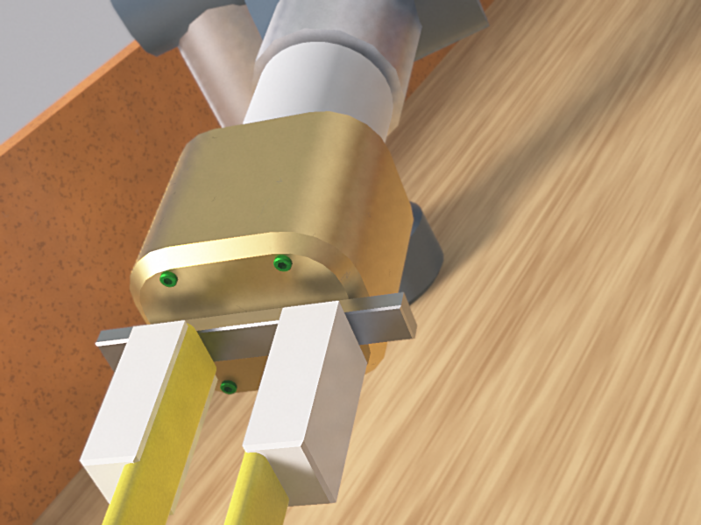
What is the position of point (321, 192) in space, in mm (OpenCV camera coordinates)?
(-8, -19, 375)

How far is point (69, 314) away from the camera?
0.725 meters

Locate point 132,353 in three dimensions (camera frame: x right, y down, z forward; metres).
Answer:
(-0.059, 0.025, 0.373)

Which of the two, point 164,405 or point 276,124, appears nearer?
point 164,405

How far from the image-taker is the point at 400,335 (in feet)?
1.205

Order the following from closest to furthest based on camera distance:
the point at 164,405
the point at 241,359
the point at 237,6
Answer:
the point at 164,405 < the point at 241,359 < the point at 237,6

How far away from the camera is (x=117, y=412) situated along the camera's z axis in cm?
35.6

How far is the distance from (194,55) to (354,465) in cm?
21.6

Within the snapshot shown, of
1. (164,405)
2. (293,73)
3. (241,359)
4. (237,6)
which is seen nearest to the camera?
(164,405)

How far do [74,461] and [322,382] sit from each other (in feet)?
1.313

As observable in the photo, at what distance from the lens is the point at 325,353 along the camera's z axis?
0.347 metres

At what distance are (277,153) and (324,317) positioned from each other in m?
0.058

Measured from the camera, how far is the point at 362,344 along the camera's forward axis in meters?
0.372

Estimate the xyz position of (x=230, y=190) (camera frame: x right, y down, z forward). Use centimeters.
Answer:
(-3.3, -2.0, 38.5)

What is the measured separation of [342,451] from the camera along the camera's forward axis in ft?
1.145

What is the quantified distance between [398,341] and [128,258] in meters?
0.178

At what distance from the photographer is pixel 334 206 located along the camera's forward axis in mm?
373

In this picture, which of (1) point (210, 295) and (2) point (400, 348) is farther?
(2) point (400, 348)

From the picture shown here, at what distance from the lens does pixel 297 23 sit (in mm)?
453

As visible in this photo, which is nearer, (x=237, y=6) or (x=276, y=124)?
(x=276, y=124)

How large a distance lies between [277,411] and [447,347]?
312 mm

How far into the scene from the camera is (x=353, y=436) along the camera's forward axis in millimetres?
611

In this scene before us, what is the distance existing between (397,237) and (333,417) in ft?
0.247
